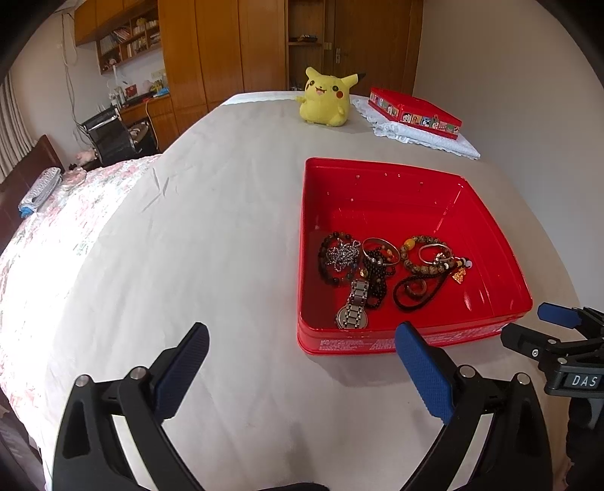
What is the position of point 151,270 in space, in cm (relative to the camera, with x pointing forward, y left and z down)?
(25.3, 19.5, 1.8)

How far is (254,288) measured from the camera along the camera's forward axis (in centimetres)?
24.1

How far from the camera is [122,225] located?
307 mm

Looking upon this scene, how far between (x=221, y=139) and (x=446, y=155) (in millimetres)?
572

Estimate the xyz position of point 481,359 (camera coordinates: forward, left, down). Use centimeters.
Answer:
(18.1, -19.9, 11.4)

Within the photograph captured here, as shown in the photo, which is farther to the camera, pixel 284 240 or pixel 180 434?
pixel 284 240

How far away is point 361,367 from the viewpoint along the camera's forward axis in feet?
0.63

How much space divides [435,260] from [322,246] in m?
0.14

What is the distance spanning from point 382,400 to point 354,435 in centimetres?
4.1

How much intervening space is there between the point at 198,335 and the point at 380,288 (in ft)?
0.63

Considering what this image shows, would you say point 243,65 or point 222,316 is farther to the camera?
point 243,65

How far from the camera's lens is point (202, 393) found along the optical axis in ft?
0.56

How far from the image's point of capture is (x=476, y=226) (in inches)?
10.17

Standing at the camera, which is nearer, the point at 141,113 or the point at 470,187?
the point at 470,187

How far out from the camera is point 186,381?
7.9 centimetres

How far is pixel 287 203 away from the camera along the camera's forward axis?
12.84 inches

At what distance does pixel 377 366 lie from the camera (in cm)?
19.1

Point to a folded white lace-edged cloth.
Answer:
(423, 138)
